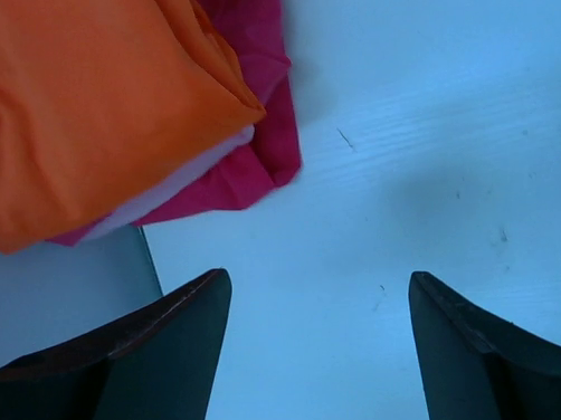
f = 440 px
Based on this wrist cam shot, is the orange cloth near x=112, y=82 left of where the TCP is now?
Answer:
yes
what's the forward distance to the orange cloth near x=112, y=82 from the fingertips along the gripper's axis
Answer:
10.5 centimetres
